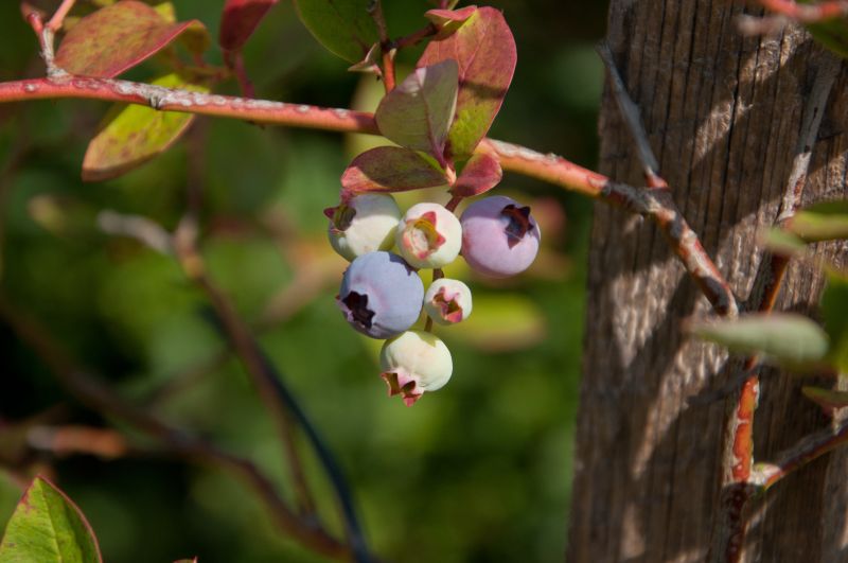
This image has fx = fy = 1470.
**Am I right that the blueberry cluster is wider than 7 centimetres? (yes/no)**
No.

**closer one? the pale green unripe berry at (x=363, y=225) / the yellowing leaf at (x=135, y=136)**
The pale green unripe berry.

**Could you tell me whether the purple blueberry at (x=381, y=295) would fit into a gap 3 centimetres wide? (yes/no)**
Yes.

